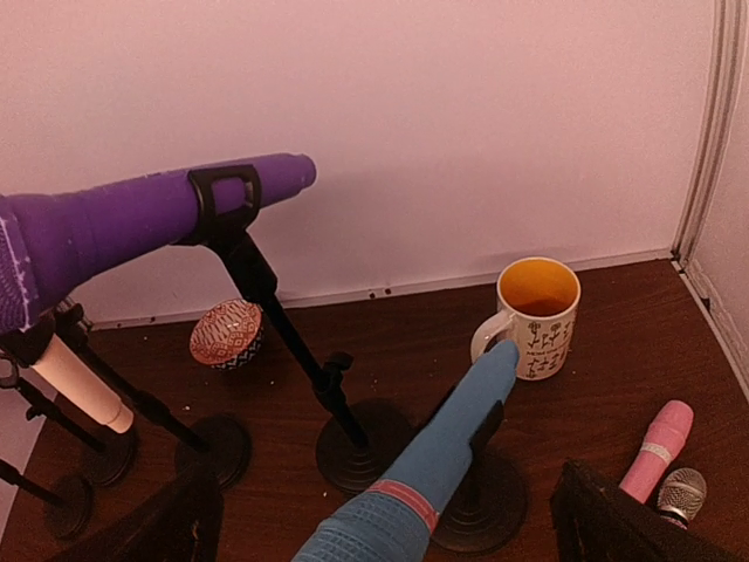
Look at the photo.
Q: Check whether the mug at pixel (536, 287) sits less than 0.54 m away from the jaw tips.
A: yes
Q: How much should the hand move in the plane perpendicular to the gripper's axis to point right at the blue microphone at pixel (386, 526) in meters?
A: right: 0.001 m and down: 0.054 m
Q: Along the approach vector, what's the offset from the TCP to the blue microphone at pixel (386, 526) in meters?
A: 0.021 m
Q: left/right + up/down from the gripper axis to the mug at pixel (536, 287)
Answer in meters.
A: right: 0.171 m and down: 0.090 m
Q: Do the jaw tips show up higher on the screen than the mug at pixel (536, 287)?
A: no
